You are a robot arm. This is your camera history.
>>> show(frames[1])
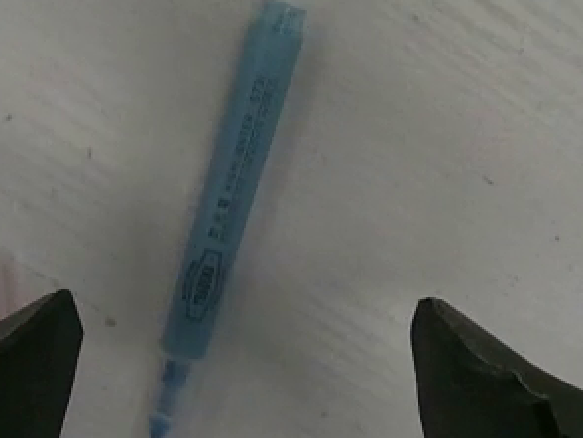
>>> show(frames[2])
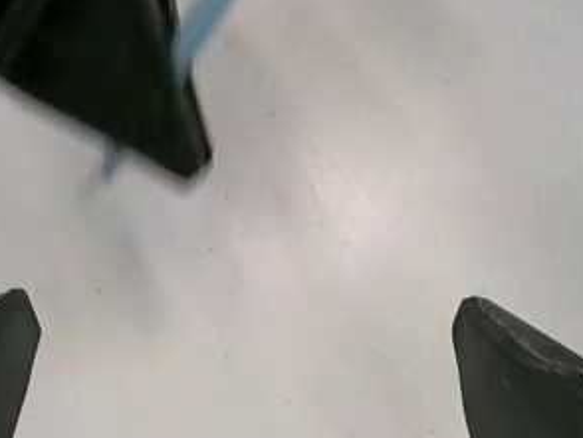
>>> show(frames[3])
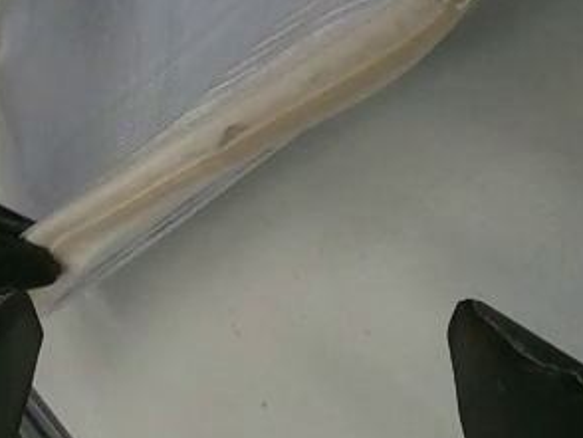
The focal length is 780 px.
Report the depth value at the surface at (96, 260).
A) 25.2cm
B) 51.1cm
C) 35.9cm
A)

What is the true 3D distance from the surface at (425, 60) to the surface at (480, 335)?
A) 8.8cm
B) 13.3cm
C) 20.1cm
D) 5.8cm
B)

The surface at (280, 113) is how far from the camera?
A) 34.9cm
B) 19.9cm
B)

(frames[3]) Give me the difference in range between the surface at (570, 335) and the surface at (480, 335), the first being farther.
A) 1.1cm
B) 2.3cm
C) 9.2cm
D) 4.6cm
C)

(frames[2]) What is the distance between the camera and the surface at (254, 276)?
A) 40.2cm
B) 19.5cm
A)

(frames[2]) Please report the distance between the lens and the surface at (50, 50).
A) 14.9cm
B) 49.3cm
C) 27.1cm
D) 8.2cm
C)

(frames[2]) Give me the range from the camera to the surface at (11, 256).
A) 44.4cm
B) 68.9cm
A)

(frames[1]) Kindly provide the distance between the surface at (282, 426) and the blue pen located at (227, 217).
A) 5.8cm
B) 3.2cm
A)

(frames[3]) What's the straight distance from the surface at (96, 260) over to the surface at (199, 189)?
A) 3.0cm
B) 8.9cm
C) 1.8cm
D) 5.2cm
D)

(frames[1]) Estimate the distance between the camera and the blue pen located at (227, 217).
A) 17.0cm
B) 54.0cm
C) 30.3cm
A)

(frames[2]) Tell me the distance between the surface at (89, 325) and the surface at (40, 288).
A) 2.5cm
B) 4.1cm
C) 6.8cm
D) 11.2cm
B)

